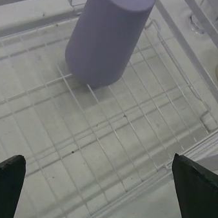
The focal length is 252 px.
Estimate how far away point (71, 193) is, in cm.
33.4
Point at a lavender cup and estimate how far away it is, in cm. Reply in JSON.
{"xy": [109, 28], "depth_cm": 25.5}
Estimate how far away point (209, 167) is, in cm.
24.1
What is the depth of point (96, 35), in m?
0.266
